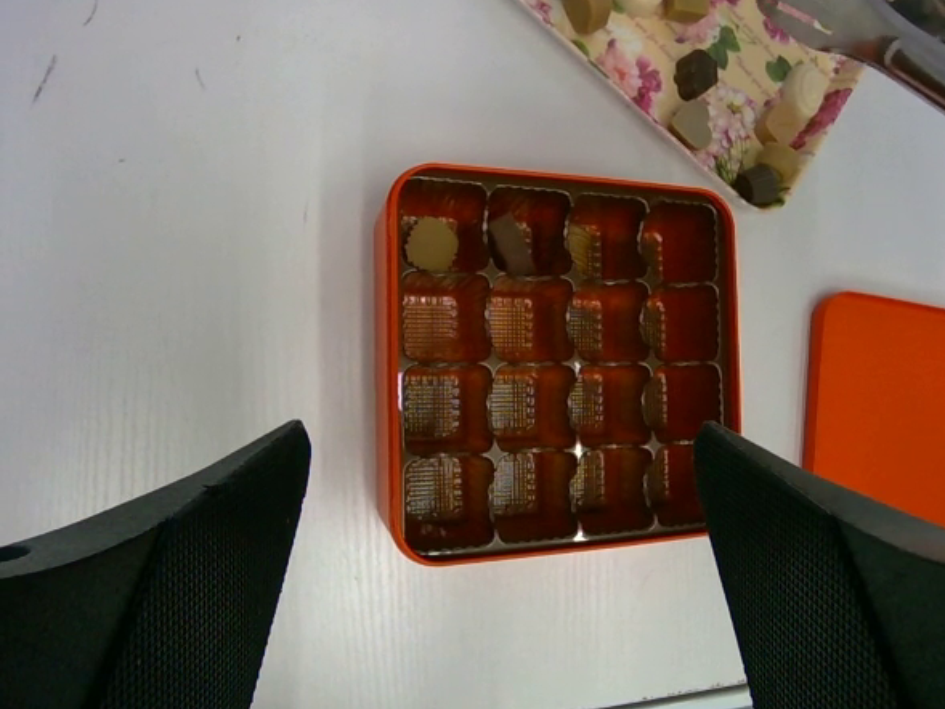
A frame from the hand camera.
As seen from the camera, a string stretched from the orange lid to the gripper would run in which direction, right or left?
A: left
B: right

A

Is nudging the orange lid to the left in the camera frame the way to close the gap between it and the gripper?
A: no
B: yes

B

